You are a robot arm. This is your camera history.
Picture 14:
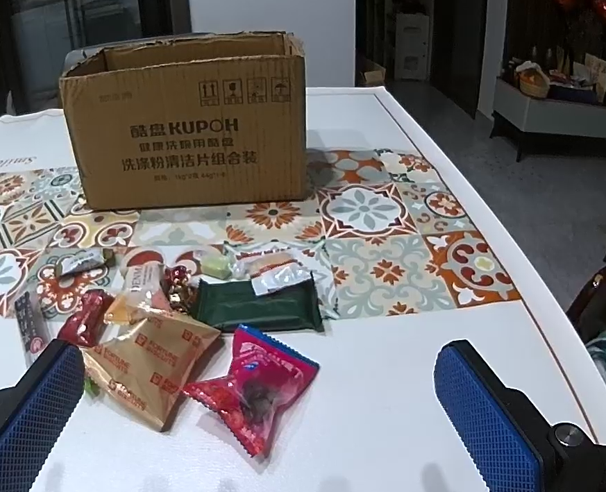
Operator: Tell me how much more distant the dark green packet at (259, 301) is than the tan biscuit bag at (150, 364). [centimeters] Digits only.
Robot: 7
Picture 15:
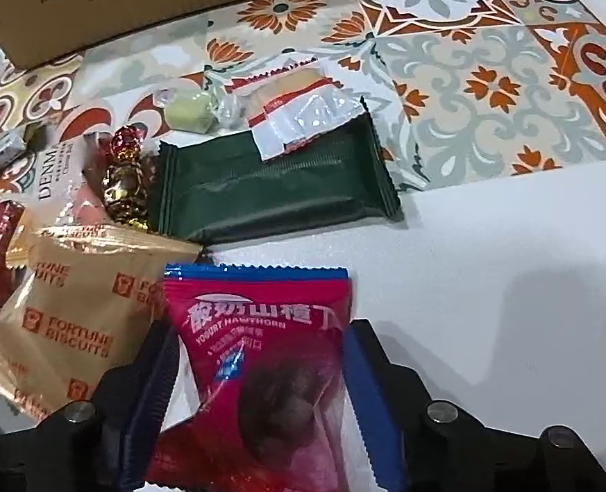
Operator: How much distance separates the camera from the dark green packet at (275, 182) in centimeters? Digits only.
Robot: 15
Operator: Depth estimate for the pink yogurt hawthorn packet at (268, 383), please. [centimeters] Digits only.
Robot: 10
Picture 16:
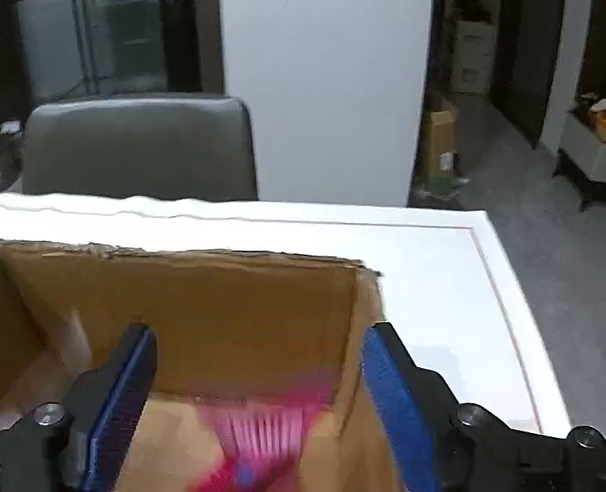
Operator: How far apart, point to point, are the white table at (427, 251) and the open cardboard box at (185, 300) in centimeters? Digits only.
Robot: 31
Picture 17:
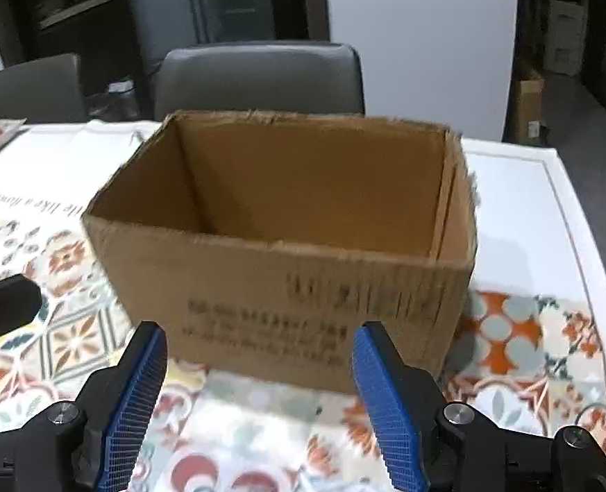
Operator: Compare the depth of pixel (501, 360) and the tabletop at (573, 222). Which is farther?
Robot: tabletop at (573, 222)
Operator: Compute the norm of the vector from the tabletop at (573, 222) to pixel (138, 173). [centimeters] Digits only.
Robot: 46
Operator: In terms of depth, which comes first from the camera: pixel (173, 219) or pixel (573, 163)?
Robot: pixel (173, 219)
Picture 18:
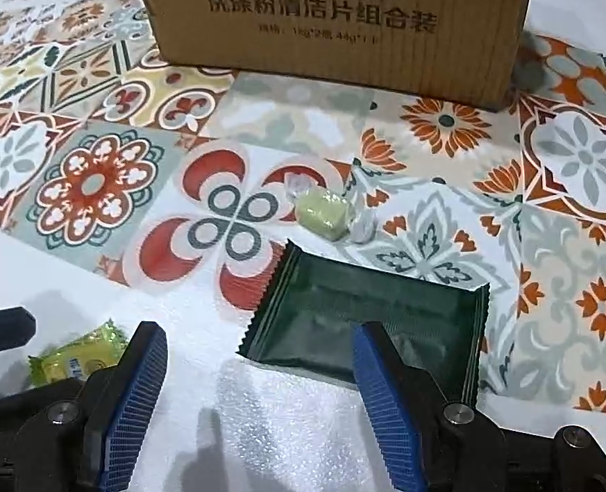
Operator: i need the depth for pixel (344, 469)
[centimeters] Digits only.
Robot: 14
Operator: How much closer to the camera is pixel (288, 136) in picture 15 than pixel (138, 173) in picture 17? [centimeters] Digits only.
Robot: 14
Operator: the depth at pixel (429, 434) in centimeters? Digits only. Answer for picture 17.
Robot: 8
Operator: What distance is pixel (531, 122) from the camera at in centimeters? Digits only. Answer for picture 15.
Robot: 16
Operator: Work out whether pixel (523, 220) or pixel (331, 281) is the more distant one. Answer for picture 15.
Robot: pixel (523, 220)
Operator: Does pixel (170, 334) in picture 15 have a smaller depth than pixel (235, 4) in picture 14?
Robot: Yes
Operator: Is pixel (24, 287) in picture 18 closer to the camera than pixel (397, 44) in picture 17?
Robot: Yes
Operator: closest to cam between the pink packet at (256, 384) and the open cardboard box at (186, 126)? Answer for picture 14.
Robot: pink packet
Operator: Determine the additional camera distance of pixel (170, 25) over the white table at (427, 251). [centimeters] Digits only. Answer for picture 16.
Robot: 67
